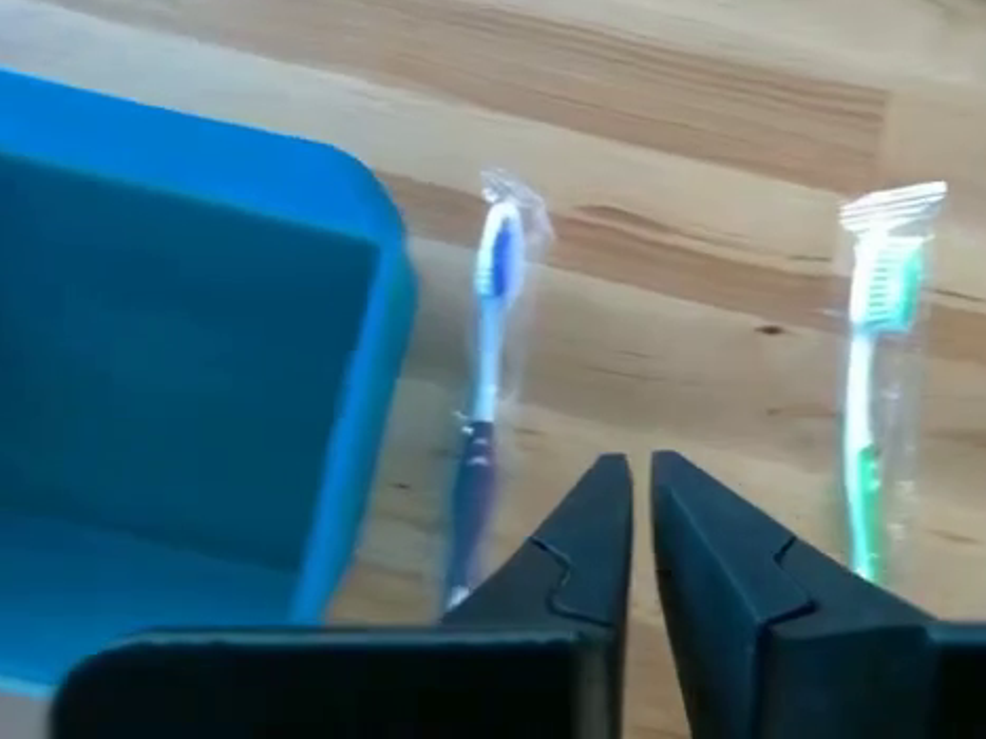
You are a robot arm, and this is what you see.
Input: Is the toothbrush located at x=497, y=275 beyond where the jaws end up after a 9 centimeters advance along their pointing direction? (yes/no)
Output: yes
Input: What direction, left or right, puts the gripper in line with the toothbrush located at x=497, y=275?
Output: left
